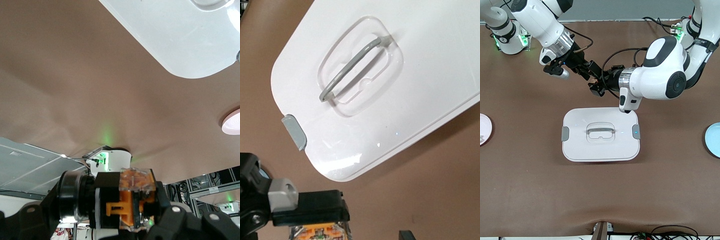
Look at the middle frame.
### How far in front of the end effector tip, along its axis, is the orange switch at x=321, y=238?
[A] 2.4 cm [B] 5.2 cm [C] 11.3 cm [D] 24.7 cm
[B] 5.2 cm

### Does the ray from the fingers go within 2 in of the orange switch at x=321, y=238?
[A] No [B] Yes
[B] Yes

